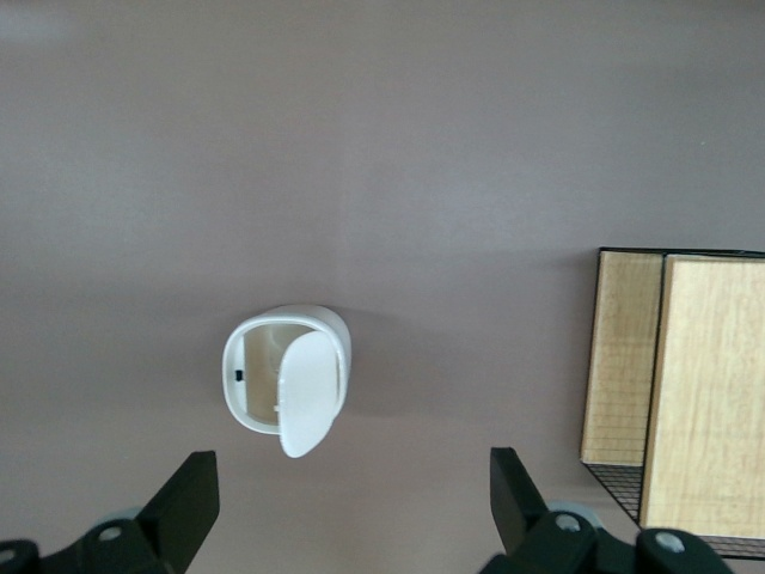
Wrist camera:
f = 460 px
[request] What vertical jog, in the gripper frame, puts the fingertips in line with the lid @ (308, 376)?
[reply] 7.9 centimetres down
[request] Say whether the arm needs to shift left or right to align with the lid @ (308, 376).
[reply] left
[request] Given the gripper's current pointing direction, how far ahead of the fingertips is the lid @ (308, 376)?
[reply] 31.5 centimetres
